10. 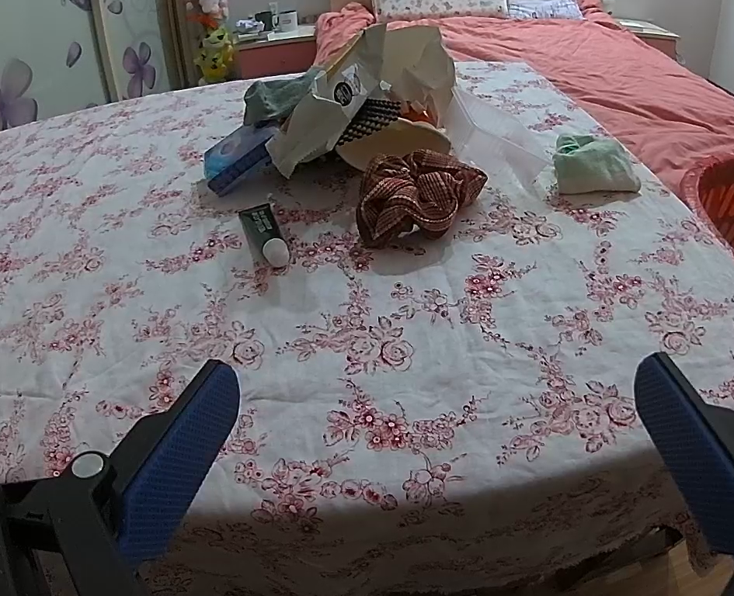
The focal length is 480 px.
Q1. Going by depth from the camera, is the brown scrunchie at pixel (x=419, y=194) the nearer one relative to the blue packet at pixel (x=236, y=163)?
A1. Yes.

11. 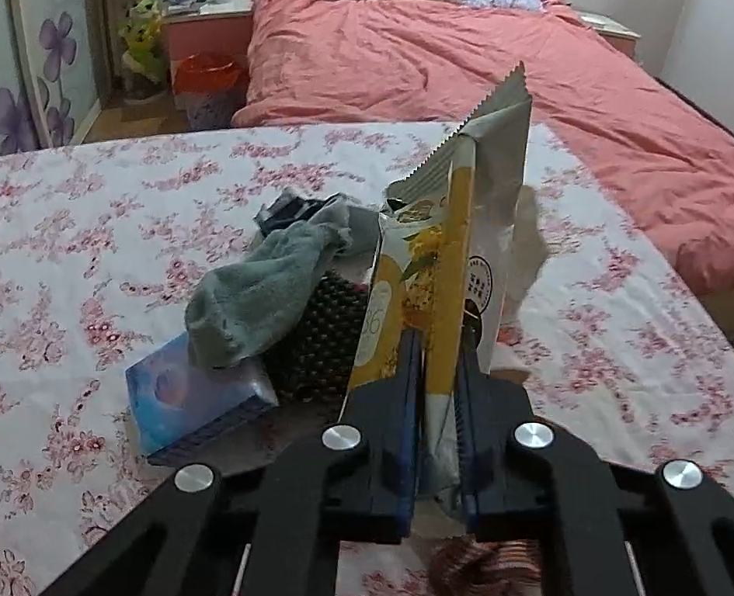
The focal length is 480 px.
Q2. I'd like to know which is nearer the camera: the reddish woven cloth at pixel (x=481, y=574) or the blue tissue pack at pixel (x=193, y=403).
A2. The reddish woven cloth.

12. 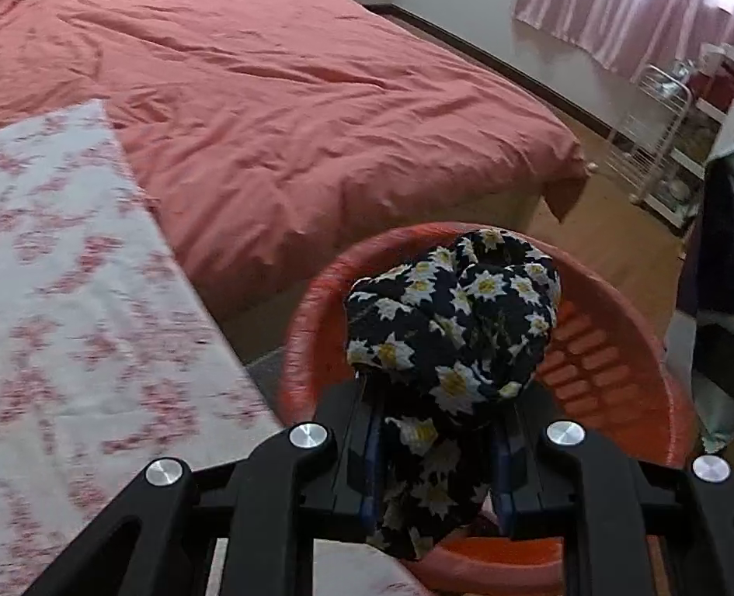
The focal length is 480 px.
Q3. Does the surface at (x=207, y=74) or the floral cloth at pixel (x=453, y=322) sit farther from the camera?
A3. The surface at (x=207, y=74).

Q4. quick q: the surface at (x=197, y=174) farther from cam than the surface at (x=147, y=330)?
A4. Yes.

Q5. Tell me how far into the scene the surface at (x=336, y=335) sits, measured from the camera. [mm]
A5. About 322 mm.

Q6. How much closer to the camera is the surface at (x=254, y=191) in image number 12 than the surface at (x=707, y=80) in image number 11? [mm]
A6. 1490 mm.

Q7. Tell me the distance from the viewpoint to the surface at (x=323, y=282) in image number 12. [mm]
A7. About 314 mm.

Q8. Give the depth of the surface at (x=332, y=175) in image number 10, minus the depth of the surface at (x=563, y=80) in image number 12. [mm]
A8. -1832 mm.

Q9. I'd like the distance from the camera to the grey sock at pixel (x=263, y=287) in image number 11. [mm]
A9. About 209 mm.

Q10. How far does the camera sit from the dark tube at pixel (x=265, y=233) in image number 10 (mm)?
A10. About 306 mm.

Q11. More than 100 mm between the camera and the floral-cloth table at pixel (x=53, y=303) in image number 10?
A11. Yes.

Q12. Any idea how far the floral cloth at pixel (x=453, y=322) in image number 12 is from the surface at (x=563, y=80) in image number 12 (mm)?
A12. About 2613 mm.

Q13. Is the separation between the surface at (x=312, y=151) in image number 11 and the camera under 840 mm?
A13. Yes.

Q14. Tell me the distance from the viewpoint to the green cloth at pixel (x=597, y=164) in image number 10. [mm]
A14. About 319 mm.

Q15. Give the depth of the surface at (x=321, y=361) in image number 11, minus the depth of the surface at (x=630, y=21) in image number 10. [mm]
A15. -1910 mm.

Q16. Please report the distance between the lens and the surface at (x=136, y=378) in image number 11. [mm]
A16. About 222 mm.

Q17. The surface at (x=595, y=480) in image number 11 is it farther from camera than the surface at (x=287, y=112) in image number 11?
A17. No.

